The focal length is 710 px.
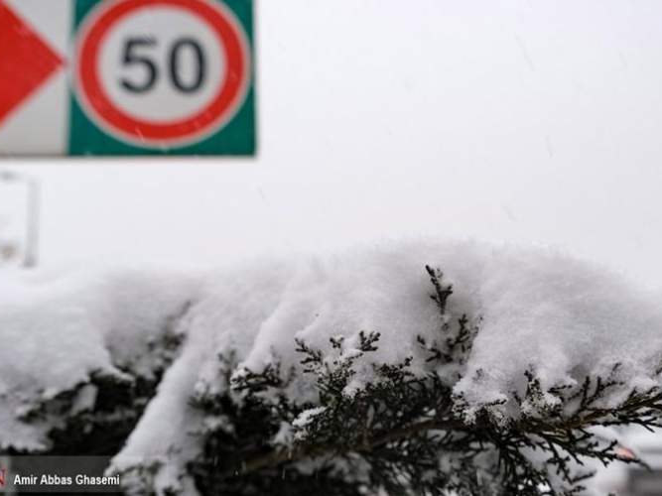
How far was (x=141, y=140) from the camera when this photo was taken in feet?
7.03

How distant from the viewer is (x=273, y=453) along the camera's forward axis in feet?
6.59

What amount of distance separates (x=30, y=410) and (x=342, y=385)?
96 centimetres

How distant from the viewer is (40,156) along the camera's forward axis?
211 cm

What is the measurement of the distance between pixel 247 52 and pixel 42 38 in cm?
62

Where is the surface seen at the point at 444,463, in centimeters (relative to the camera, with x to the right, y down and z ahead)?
(32, 60, 200)

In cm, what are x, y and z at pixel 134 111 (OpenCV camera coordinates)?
(-60, -42, 217)

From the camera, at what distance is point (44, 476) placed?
6.49 feet

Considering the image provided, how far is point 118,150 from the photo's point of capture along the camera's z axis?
2132mm

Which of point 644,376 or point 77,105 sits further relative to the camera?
point 77,105

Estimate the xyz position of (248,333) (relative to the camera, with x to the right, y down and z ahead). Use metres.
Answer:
(-0.22, 0.23, 1.88)

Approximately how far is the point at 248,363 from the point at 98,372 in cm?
56

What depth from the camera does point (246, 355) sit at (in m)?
1.85

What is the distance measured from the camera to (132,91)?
7.20ft

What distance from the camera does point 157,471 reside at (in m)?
1.93

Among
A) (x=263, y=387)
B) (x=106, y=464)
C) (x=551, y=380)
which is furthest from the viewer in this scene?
(x=106, y=464)

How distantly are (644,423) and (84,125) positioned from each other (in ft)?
5.57

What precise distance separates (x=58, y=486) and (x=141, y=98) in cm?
117

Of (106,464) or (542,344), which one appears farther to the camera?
(106,464)

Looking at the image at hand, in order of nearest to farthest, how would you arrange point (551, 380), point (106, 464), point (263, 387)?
1. point (551, 380)
2. point (263, 387)
3. point (106, 464)

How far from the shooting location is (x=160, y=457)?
192 centimetres

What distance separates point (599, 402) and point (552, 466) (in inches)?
27.0
